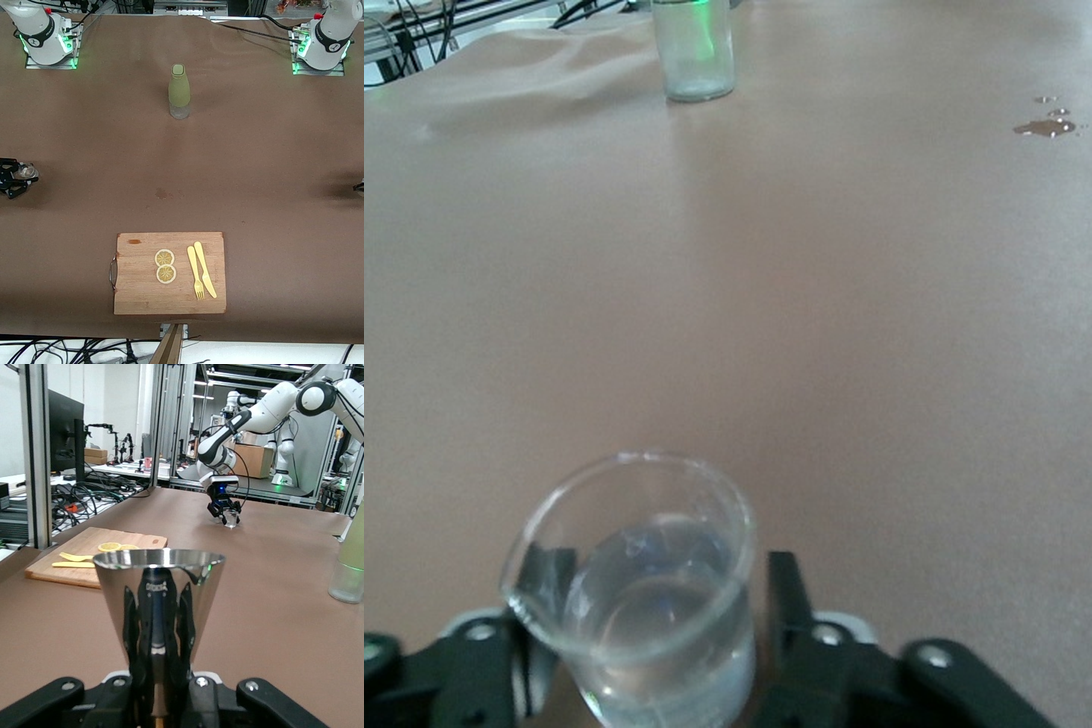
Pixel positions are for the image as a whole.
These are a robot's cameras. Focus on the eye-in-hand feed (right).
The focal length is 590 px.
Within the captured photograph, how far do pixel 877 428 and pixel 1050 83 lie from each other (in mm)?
446

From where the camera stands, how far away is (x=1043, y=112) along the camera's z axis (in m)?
0.448

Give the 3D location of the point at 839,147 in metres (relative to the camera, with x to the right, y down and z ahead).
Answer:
(0.081, -0.158, 0.431)

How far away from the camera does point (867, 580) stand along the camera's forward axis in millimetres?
169

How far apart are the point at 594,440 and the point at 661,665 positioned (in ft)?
0.352

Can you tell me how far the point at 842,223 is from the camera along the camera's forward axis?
0.340m

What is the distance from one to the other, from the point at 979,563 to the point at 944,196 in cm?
25.1

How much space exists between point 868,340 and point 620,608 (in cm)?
15.4

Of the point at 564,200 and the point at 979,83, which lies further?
the point at 979,83

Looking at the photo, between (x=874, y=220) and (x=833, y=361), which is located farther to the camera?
(x=874, y=220)

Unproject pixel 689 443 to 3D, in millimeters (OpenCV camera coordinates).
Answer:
(-14, 29, 217)

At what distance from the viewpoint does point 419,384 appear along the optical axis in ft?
0.846

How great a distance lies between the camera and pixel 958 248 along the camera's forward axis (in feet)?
1.008

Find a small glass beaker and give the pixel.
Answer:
(655, 583)

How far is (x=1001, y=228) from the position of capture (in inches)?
12.54

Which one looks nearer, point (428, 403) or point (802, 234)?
point (428, 403)

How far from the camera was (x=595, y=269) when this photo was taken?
1.066 feet

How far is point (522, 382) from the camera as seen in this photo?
0.252 meters
